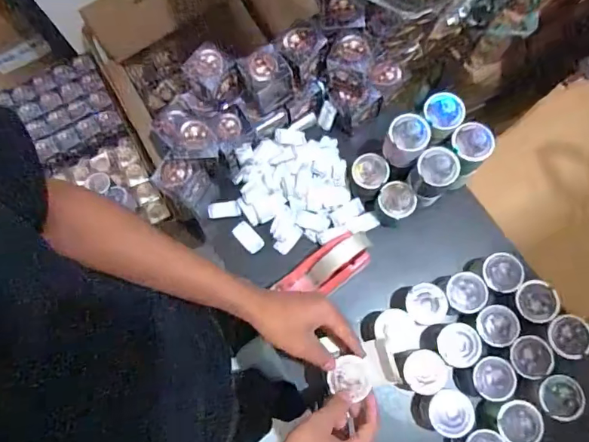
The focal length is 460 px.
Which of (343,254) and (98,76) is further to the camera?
(98,76)

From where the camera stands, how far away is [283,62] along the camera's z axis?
2.165 ft

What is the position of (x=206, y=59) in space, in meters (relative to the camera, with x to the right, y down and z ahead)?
(-0.128, -0.234, 0.660)

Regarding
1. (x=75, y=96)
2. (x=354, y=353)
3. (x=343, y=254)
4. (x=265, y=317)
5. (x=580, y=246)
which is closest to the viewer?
(x=265, y=317)

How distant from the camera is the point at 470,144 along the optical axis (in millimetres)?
621

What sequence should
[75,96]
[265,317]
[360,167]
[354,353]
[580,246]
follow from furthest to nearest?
[75,96], [580,246], [360,167], [354,353], [265,317]

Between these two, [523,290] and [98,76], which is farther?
[98,76]

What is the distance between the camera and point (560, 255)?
0.827 meters

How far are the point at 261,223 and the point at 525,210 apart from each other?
1.669ft

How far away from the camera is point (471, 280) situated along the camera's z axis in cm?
63.7

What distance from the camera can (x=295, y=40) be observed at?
660 millimetres

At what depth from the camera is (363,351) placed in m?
0.571

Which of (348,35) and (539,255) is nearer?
(348,35)

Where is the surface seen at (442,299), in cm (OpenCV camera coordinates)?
(20.7, 10.9, 63.7)

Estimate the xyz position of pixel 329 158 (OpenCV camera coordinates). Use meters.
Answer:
(0.058, -0.104, 0.751)

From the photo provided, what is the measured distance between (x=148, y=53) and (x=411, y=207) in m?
1.083

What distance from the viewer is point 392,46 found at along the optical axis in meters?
0.756

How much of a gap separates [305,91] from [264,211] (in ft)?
0.649

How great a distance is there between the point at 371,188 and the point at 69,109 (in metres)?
1.002

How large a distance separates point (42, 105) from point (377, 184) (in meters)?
1.074

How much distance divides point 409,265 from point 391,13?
15.43 inches

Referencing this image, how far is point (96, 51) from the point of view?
133.3 cm

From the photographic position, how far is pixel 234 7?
136.5cm
